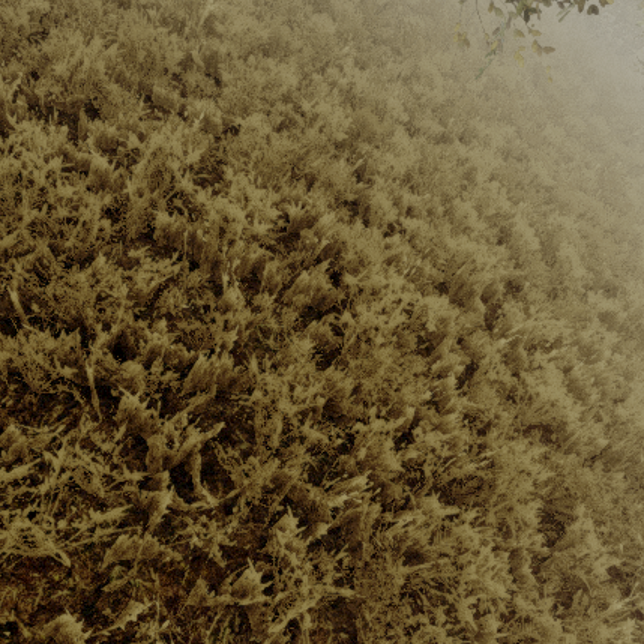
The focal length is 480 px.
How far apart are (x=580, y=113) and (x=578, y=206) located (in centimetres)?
623

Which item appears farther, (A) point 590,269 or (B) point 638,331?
(A) point 590,269

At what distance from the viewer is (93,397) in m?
3.00

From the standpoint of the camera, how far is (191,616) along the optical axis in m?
2.71

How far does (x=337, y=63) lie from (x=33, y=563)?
673cm

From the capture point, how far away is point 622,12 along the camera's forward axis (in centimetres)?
2019

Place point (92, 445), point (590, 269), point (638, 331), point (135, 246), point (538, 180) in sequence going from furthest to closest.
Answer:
point (538, 180) → point (590, 269) → point (638, 331) → point (135, 246) → point (92, 445)

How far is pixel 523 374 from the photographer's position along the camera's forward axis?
14.2 feet

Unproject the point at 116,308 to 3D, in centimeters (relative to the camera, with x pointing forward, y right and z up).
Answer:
(313, -124, 10)

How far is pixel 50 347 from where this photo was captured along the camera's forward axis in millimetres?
2867

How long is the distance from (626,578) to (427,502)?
201 centimetres

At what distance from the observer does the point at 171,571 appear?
2789mm

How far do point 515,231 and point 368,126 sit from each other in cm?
228

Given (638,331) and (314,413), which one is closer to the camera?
(314,413)

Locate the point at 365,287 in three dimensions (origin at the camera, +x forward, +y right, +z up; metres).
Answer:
(3.94, 0.38, 0.30)

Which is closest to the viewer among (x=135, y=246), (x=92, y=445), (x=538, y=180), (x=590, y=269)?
(x=92, y=445)

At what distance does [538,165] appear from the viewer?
7123 millimetres

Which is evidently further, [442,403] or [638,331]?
[638,331]

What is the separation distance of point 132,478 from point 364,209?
3.58 meters

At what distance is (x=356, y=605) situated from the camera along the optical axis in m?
2.94

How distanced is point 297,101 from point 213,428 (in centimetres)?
436

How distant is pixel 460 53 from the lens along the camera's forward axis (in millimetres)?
9730

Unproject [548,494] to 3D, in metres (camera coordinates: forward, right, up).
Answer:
(3.78, 1.83, -1.37)
